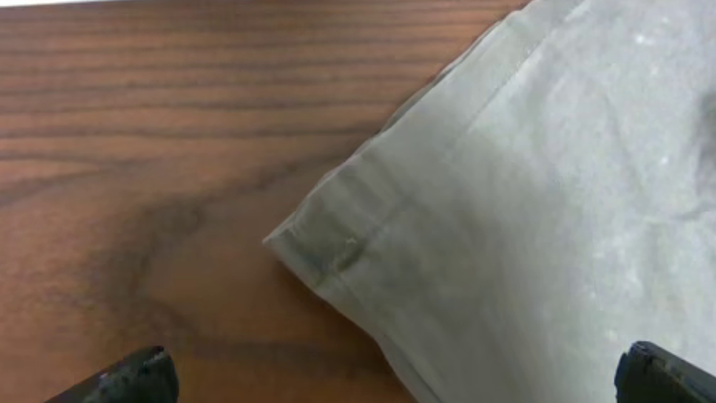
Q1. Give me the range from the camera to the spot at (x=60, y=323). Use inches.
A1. Roughly 6 inches from the viewpoint.

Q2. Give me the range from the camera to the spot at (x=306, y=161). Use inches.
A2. Roughly 7 inches from the viewpoint.

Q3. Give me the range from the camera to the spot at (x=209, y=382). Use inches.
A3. Roughly 6 inches from the viewpoint.

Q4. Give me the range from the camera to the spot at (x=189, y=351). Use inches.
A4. Roughly 6 inches from the viewpoint.

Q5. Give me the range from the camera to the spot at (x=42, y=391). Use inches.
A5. Roughly 5 inches from the viewpoint.

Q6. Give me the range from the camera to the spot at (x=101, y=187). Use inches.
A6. Roughly 6 inches from the viewpoint.

